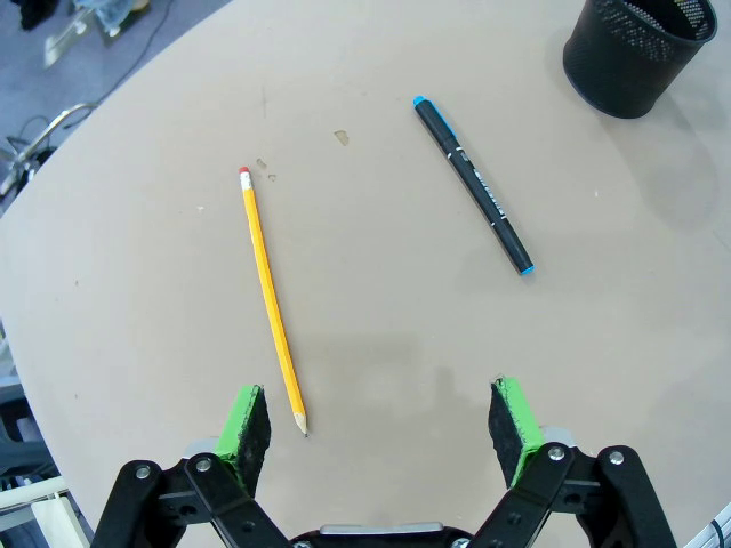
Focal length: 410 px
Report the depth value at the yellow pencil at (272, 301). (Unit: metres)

0.255 m

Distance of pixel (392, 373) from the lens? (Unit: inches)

9.6 in

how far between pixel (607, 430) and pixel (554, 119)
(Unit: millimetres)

208 mm

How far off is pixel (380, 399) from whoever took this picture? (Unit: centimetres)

24.4 cm

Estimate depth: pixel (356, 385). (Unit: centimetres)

24.7 cm

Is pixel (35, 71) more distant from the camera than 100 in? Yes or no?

no

